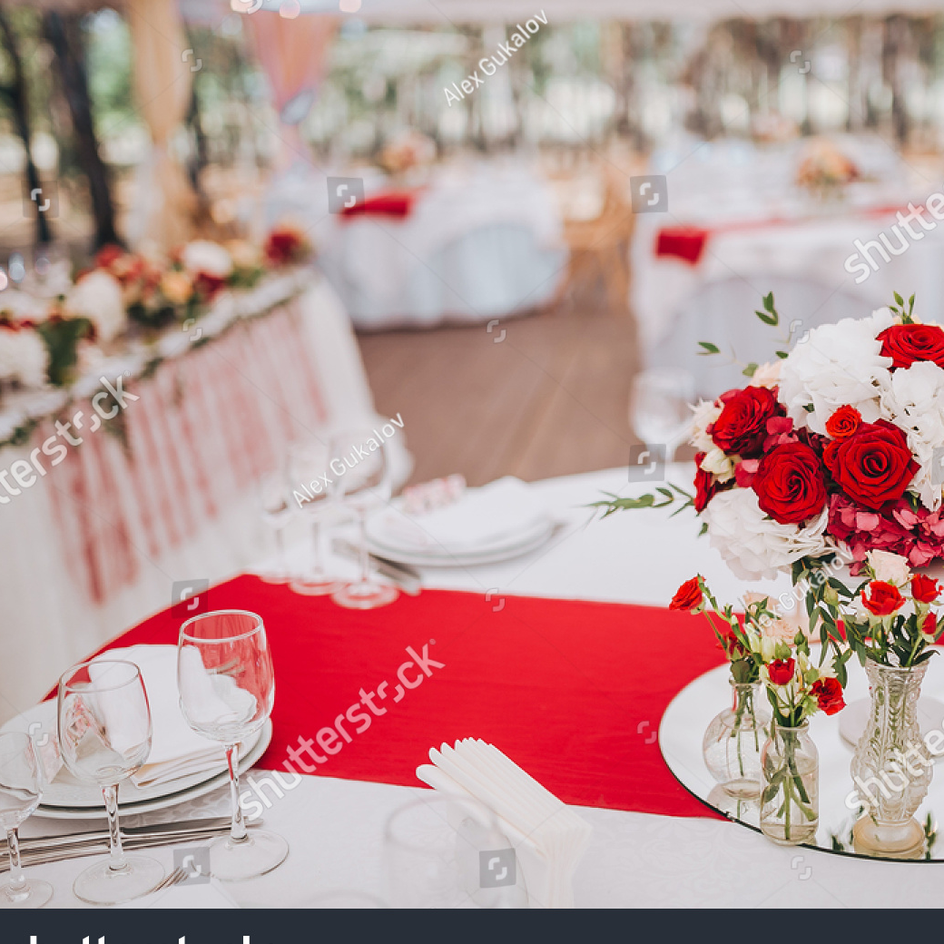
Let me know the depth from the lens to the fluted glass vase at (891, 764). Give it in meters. 1.25 m
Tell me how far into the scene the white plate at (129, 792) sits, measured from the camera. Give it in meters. 1.32 m
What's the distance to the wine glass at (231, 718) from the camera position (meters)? 1.25 m
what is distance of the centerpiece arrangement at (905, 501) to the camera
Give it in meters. 1.20 m
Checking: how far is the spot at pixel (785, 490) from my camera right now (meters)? 1.20 m
